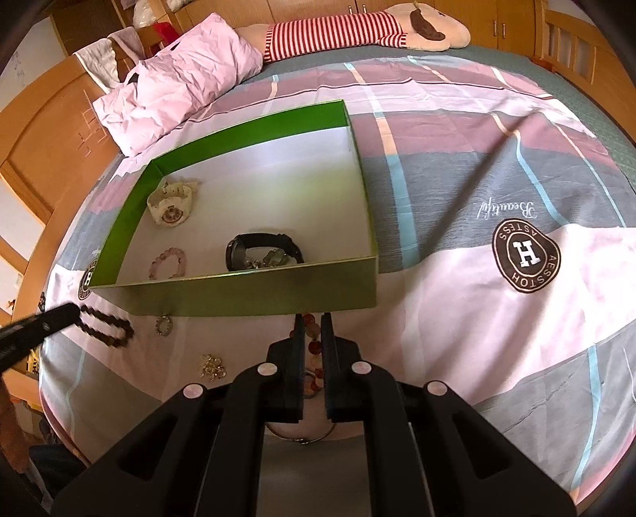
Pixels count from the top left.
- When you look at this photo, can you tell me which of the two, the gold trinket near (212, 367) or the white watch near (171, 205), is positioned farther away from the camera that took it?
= white watch
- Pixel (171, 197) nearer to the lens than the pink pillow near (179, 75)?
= yes
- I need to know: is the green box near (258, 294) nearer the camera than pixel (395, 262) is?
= yes
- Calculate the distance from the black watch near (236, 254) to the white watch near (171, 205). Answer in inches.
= 5.4
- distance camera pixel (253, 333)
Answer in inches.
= 7.6
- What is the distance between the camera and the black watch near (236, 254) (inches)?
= 8.0
